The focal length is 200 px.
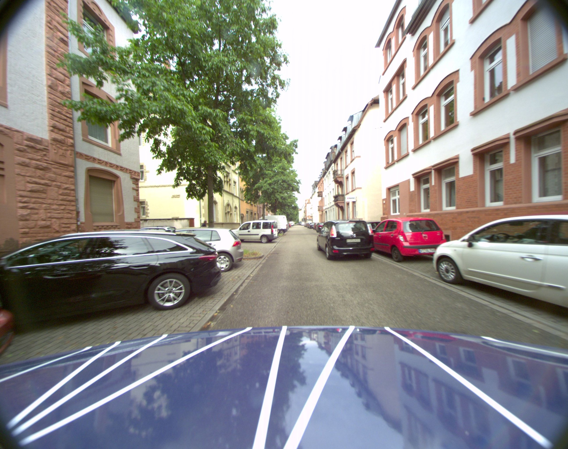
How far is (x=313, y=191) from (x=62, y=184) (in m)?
72.4

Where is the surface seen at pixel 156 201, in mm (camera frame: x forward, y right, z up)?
(18760, -12137, 2388)

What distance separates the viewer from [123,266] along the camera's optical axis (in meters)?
3.43

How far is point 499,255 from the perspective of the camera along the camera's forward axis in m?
3.41

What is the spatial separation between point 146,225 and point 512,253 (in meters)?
19.2

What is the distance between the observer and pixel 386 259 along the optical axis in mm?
8073

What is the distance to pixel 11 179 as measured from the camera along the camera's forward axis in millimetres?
5650

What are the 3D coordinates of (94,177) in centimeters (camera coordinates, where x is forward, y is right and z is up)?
(827, -791, 204)

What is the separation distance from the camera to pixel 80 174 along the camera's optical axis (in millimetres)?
7659

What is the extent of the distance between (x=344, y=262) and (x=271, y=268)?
2718mm

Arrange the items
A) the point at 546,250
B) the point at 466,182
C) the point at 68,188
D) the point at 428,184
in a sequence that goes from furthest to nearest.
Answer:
the point at 428,184
the point at 466,182
the point at 68,188
the point at 546,250

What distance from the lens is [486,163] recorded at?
23.7 ft

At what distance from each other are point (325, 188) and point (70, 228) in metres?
40.9

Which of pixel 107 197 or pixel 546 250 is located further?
pixel 107 197

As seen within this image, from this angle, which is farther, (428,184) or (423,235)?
(428,184)

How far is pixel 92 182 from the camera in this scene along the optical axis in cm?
833

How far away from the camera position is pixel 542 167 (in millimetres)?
5847

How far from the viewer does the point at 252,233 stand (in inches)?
624

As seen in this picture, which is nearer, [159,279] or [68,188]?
[159,279]

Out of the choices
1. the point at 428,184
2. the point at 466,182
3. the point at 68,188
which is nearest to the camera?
the point at 68,188

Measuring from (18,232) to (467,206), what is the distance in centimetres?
1502

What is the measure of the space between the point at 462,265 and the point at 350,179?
21699mm

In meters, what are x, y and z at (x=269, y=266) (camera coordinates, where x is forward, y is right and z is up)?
(7.98, -0.63, -1.58)
